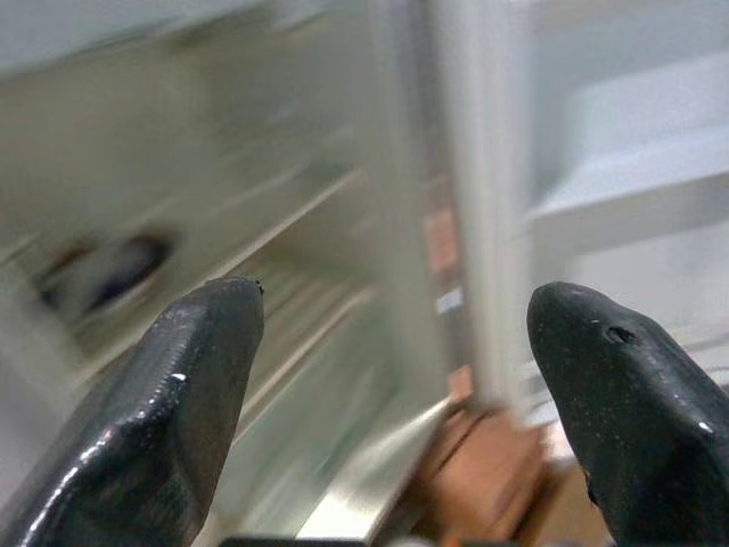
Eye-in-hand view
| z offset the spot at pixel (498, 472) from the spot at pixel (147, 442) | 657 mm |
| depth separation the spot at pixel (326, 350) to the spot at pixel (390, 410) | 144 mm |
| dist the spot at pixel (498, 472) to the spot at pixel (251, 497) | 381 mm |
